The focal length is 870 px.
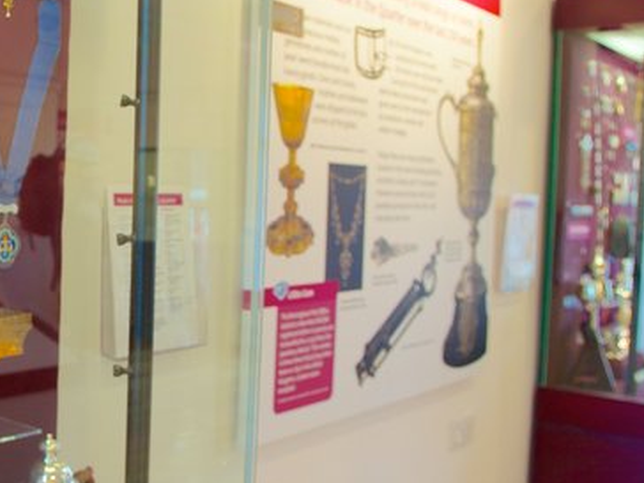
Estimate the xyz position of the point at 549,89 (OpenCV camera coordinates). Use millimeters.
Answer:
(900, -643, 3931)

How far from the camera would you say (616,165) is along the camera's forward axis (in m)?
4.09

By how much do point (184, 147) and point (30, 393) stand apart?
1.62ft

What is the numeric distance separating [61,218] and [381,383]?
1.53 meters

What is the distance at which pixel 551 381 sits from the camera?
3.99 metres

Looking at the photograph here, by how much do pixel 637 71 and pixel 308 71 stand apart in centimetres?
223

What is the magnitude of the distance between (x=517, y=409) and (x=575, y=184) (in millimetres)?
968

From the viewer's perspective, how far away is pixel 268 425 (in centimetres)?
222

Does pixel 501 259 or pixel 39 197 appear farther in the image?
pixel 501 259

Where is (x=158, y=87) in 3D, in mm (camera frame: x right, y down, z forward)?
(-271, -256, 1417)

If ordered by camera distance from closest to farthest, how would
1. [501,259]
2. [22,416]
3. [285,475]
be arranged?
[22,416] < [285,475] < [501,259]

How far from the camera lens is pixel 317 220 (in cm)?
236

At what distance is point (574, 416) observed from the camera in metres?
3.91

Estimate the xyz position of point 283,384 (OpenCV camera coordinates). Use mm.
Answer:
(-108, 359, 2265)

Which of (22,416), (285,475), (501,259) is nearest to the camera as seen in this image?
(22,416)

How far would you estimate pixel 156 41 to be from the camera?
1397mm

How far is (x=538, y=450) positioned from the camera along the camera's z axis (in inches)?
158

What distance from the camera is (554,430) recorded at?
13.0ft

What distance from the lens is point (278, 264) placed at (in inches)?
88.0

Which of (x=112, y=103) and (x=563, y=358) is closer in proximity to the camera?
(x=112, y=103)

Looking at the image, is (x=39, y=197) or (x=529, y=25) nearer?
(x=39, y=197)

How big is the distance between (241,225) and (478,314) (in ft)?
6.31

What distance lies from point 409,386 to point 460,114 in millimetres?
934
